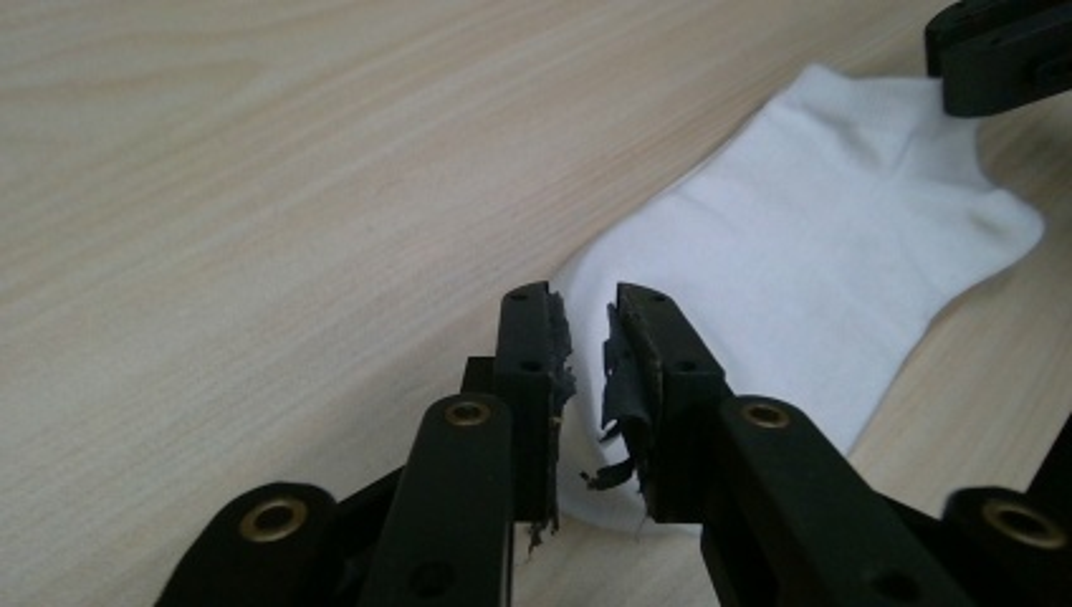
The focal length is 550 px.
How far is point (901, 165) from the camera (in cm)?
18.5
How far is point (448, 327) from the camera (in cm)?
14.3
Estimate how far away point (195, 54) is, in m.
0.165
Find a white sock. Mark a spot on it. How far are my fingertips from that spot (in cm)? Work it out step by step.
Where the fingertips would meet: pixel (583, 340), depth ≈ 11.4 cm
White sock: pixel (812, 244), depth ≈ 17.2 cm
Forward = object depth - fingertip depth = 17.2 - 11.4 = 5.8 cm
Right of the fingertips ≈ 7.7 cm
Down from the fingertips ≈ -2.6 cm
Total distance = √(forward² + right² + down²) = √(5.8² + 7.7² + (-2.6)²) = 10.0 cm
